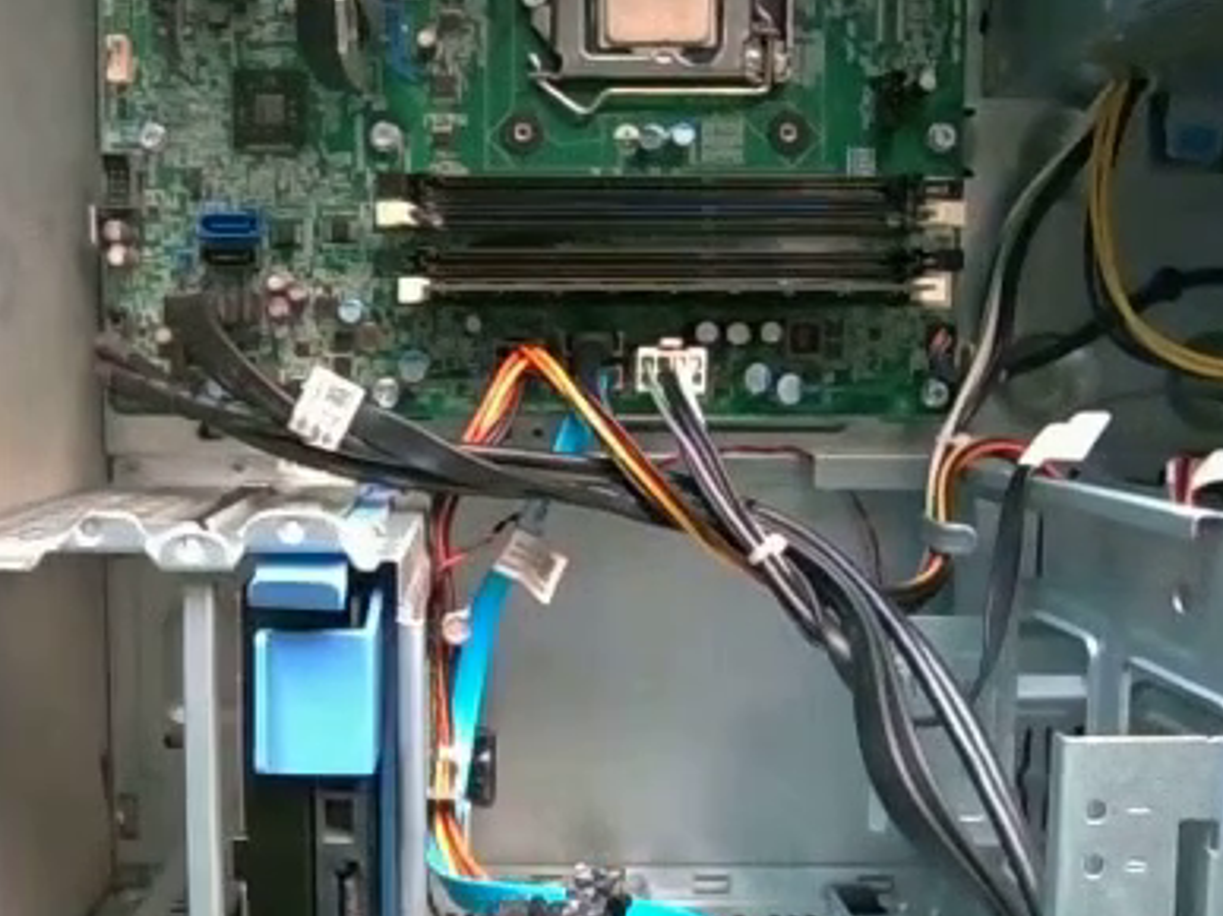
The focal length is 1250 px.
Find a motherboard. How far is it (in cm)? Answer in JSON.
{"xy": [532, 11], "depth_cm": 35.0}
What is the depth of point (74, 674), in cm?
34.6
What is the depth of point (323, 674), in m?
0.22
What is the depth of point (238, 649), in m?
0.23
